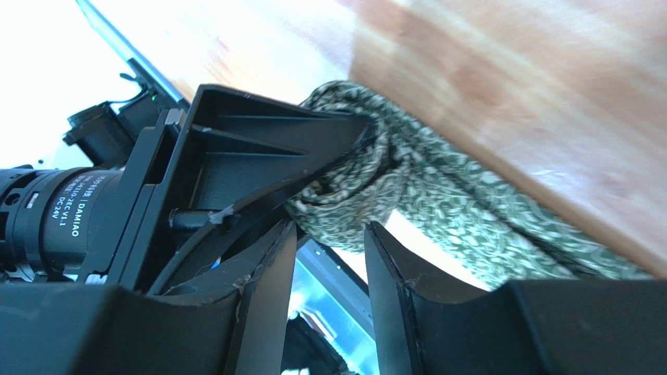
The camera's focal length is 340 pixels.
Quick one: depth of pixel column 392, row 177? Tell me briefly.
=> Its depth is about 15.6 cm.
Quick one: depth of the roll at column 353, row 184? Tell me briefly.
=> Its depth is about 15.1 cm.
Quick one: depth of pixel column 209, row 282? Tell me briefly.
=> Its depth is about 7.8 cm.
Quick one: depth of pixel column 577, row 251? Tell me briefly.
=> Its depth is about 11.8 cm.
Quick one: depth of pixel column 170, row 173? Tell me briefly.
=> Its depth is about 12.7 cm.
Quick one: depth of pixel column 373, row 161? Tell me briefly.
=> Its depth is about 15.3 cm.
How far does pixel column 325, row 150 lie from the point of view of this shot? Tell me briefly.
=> It's about 14.6 cm away.
